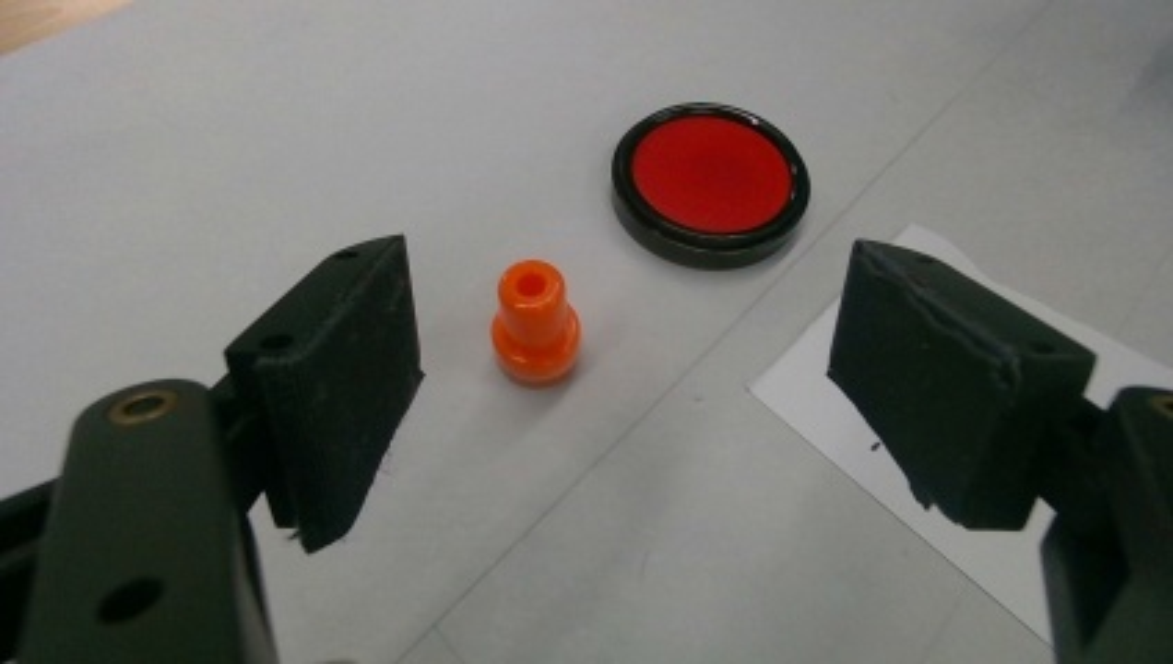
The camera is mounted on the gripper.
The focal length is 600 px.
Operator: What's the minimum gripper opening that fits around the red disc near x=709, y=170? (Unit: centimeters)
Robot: 5.4 centimeters.
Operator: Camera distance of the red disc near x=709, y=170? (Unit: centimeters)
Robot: 20.9 centimeters.
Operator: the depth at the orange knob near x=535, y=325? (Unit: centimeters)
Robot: 15.8 centimeters.
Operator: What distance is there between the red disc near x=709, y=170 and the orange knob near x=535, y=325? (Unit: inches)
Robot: 3.7 inches.
